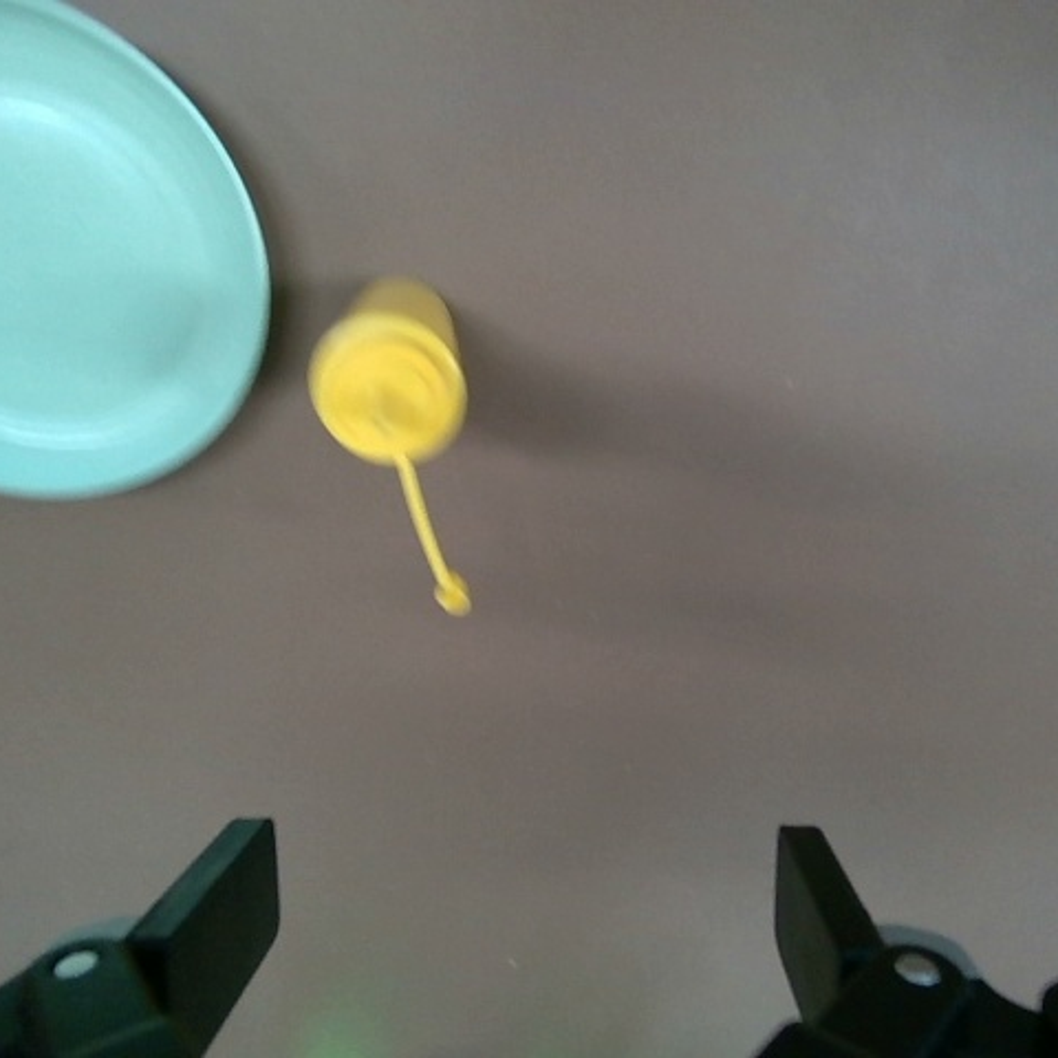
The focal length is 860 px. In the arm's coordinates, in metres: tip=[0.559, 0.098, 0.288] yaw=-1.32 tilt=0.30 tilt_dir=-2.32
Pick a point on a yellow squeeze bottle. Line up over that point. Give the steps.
Yellow squeeze bottle: at (389, 386)
Going straight down, the gripper lands at: (468, 449)
Gap right in the image ~ -0.026 m
Gap up in the image ~ 0.062 m
Image right, in the arm's axes = (cos(yaw), sin(yaw)) = (cos(-1.32), sin(-1.32)) = (0.248, -0.969)
Image up, in the arm's axes = (-sin(yaw), cos(yaw)) = (0.969, 0.248)
Move = gap right * image right + gap up * image up = -0.026 * (0.248, -0.969) + 0.062 * (0.969, 0.248) = (0.054, 0.041) m
Goal = tip + move = (0.559, 0.098) + (0.054, 0.041) = (0.613, 0.139) m
Length of the move = sqrt(0.054**2 + 0.041**2) = 0.068 m
Already lined up (within 0.02 m)? 0.068 >= 0.02, so no
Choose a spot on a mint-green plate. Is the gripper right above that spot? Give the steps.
Mint-green plate: at (73, 263)
Going straight down, the gripper lands at: (468, 449)
Gap right in the image ~ -0.164 m
Gap up in the image ~ 0.095 m
Image right, in the arm's axes = (cos(yaw), sin(yaw)) = (cos(-1.32), sin(-1.32)) = (0.248, -0.969)
Image up, in the arm's axes = (-sin(yaw), cos(yaw)) = (0.969, 0.248)
Move = gap right * image right + gap up * image up = -0.164 * (0.248, -0.969) + 0.095 * (0.969, 0.248) = (0.051, 0.182) m
Goal = tip + move = (0.559, 0.098) + (0.051, 0.182) = (0.610, 0.280) m
Length of the move = sqrt(0.051**2 + 0.182**2) = 0.189 m
Lined up (within 0.02 m)? 0.189 >= 0.02, so no
